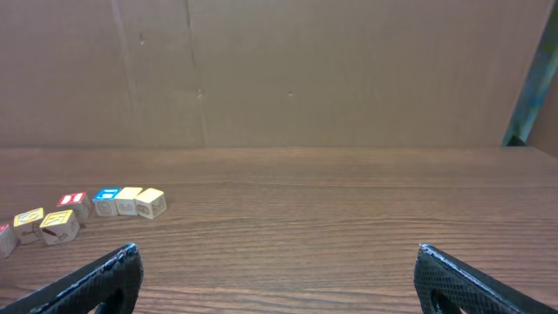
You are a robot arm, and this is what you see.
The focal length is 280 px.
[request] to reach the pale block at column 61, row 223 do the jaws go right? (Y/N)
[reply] N.
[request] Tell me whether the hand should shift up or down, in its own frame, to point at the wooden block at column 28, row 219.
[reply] It's down in the gripper's frame.
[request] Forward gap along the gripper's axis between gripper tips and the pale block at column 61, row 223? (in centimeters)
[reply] The pale block at column 61, row 223 is 21.4 cm ahead.
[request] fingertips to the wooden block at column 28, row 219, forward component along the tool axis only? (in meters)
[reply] The wooden block at column 28, row 219 is 0.221 m ahead.
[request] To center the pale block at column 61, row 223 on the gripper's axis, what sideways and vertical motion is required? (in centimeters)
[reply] It's 27.4 cm to the left and 15.5 cm down.
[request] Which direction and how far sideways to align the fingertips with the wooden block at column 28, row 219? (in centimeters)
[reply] Maybe 32.2 cm to the left.
